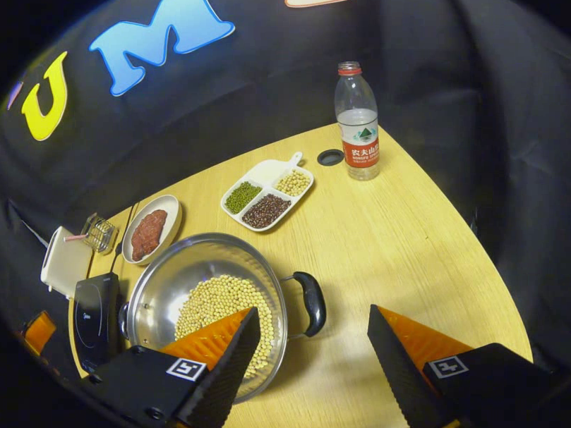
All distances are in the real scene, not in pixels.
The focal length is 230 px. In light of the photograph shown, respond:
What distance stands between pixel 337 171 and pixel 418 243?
0.21 metres

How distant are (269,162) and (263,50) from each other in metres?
0.31

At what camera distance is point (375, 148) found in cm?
31.6

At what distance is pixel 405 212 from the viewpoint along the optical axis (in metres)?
0.29

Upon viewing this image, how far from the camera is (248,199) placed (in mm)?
415

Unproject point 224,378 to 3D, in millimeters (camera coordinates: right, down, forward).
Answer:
(-29, 77, 69)

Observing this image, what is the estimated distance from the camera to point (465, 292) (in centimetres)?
18.4

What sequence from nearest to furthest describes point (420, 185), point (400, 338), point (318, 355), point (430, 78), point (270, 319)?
point (400, 338)
point (318, 355)
point (270, 319)
point (420, 185)
point (430, 78)

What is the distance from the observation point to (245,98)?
1.567ft

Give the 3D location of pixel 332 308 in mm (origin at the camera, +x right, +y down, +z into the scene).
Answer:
(52, 127, 242)

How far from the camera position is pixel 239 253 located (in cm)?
28.8

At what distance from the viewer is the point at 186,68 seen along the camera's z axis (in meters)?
0.40

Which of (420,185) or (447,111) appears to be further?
(447,111)

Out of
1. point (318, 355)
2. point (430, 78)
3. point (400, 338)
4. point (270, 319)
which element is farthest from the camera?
point (430, 78)

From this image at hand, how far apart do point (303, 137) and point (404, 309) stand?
482 mm

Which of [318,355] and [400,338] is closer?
[400,338]

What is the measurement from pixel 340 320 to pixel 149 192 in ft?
2.24

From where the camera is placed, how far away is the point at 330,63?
423mm

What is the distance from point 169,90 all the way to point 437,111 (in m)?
0.70

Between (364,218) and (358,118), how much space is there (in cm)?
16.6

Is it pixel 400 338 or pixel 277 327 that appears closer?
pixel 400 338

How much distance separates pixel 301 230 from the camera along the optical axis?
34.1cm

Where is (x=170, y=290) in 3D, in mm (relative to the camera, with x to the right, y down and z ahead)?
(-191, 137, 317)
